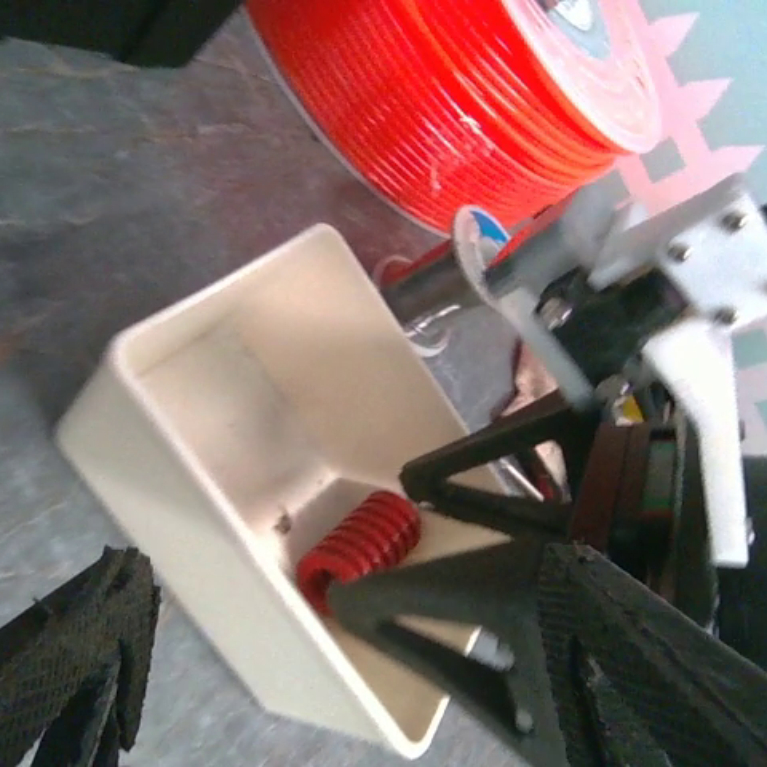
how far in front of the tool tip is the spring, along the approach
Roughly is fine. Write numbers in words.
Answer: Five inches
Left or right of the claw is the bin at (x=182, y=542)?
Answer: Left
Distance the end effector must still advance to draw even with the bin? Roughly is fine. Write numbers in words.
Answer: Three inches
